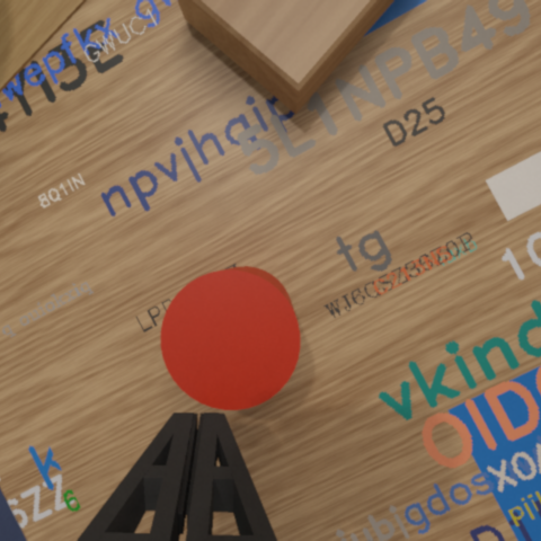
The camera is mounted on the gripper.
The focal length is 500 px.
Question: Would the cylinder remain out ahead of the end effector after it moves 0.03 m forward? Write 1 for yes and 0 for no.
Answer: 0

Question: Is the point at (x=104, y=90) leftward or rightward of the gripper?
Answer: From what I can see, left.

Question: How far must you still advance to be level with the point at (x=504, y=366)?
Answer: Approx. 0.059 m.

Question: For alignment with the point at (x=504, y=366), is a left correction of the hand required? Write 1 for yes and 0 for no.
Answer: 0

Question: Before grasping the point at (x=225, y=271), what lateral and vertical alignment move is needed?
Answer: 0.006 m to the right and 0.030 m up to line up with the point at (x=225, y=271).

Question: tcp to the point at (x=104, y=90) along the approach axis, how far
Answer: Something like 0.097 m.

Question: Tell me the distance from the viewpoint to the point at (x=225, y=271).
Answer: Around 0.124 m.

